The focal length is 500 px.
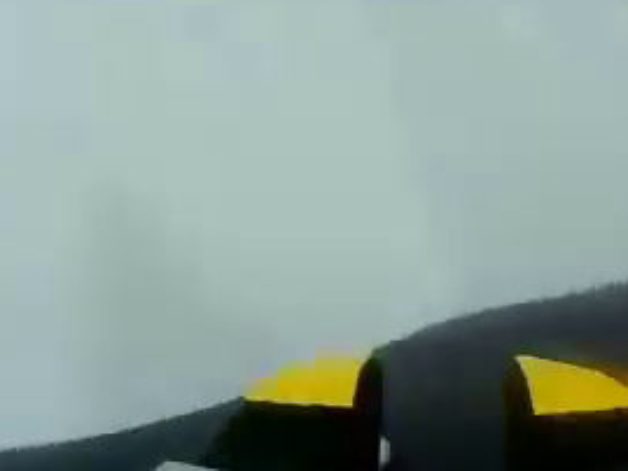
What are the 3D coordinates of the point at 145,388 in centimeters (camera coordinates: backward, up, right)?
(-57.3, -19.3, -21.5)

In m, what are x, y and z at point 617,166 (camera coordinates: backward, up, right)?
(-0.615, 0.088, 0.435)

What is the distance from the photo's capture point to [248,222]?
699 mm

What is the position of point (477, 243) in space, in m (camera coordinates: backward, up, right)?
(-0.842, -0.019, 0.285)

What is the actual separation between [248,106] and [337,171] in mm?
181

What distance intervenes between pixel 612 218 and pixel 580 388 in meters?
0.673

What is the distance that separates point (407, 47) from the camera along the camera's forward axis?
88.7 centimetres

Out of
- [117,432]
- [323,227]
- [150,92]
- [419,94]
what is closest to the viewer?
[117,432]

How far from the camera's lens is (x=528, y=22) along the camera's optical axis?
680 millimetres

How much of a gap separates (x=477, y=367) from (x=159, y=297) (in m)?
0.383

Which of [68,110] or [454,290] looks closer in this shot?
[68,110]

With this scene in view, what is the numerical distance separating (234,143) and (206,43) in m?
0.161

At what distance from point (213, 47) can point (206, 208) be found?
0.245m

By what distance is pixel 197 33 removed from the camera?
695 millimetres

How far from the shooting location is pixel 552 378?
9.3 cm

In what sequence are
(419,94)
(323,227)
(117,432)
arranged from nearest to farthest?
(117,432), (323,227), (419,94)

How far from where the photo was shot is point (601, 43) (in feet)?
1.945

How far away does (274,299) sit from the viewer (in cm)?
70.0

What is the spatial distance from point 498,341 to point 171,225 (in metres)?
0.432

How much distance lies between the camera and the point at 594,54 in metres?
0.606

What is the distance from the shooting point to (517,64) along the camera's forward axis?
0.713 metres

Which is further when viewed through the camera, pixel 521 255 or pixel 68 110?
pixel 521 255

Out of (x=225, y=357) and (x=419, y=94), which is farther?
(x=419, y=94)
